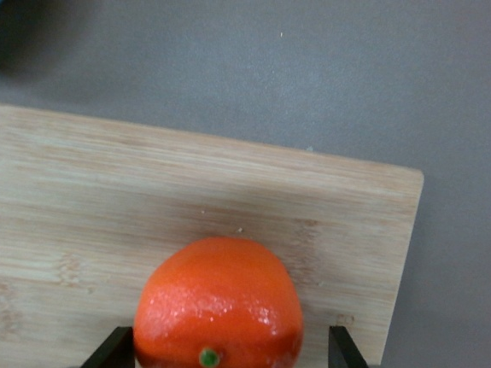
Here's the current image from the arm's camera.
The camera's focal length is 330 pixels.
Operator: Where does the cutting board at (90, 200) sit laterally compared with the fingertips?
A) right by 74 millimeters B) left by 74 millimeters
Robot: B) left by 74 millimeters
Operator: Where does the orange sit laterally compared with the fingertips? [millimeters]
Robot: Left by 2 millimeters
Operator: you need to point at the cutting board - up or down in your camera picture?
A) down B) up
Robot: B) up
